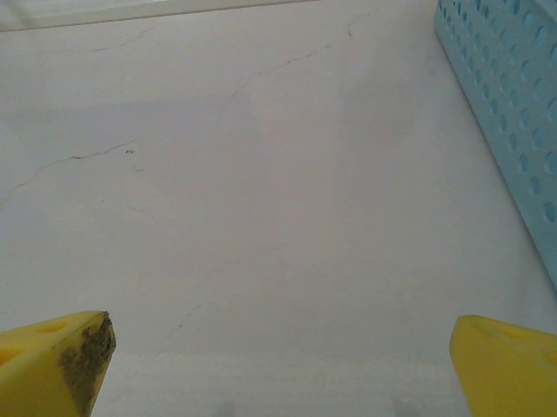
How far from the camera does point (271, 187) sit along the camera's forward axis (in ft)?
0.683

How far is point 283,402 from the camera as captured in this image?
0.137 m

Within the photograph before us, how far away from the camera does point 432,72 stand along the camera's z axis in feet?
0.850

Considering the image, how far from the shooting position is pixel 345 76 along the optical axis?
27.0 centimetres

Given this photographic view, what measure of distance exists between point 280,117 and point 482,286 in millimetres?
165

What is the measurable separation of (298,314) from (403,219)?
0.250ft

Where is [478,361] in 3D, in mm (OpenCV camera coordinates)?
(49, 37, 82)

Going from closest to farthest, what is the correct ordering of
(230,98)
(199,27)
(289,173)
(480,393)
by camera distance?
(480,393) < (289,173) < (230,98) < (199,27)

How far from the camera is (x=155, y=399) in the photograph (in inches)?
5.65

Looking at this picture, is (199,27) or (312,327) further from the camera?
(199,27)

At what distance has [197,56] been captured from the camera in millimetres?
318

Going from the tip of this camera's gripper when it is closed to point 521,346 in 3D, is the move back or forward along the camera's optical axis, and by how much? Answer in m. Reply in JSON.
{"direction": "back", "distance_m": 0.022}

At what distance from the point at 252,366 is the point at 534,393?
10.6 centimetres

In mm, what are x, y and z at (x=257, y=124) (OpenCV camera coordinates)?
(-14, -61, 247)

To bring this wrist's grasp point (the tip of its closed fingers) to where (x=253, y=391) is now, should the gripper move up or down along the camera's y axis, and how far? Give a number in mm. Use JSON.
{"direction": "down", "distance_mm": 42}

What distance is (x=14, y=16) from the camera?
0.412m

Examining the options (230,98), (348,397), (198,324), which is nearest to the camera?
(348,397)

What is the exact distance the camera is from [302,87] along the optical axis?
0.878 feet

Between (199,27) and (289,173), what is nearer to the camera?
(289,173)

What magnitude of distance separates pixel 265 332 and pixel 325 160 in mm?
112

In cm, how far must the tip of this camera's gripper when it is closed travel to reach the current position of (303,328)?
6.4

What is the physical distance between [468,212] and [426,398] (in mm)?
97

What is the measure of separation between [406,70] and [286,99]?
0.096m

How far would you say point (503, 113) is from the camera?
0.177 meters

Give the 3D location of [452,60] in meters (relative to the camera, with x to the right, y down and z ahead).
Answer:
(0.128, -0.107, 0.245)

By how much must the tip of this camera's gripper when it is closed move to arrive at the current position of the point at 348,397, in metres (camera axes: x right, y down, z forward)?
(0.027, 0.042, 0.041)

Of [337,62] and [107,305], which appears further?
[337,62]
